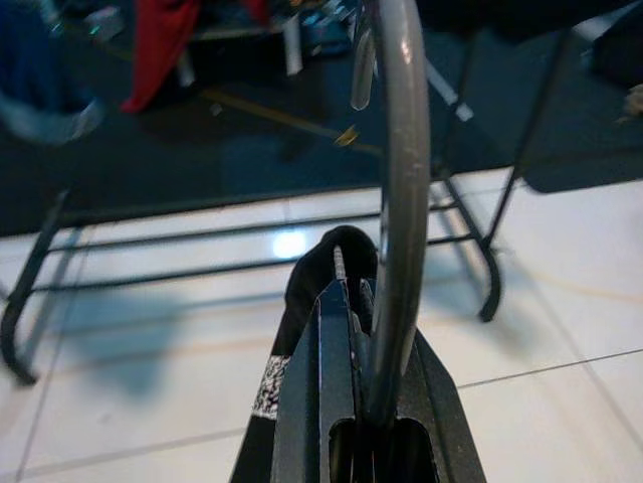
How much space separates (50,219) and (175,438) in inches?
21.88

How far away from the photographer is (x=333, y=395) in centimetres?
6.6

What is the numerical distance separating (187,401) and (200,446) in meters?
0.09

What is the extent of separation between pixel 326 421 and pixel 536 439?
2.871ft

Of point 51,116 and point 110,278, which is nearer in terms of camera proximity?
point 51,116

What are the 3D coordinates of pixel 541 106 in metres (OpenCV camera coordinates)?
(0.364, -0.214, 0.673)

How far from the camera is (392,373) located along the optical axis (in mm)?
62

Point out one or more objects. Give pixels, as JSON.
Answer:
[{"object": "hanger", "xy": [403, 191]}]

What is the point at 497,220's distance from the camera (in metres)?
0.82

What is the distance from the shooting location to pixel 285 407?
0.07 m

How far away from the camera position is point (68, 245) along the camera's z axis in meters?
1.04

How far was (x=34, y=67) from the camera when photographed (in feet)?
1.28

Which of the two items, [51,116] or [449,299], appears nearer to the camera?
[51,116]

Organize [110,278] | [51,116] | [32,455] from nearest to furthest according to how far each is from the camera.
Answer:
[51,116], [32,455], [110,278]

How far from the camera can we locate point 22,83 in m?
0.39

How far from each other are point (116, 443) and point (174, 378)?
5.57 inches

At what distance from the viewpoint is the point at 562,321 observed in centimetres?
92.8

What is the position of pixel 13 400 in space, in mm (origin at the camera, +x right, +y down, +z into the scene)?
(-579, 311, 759)
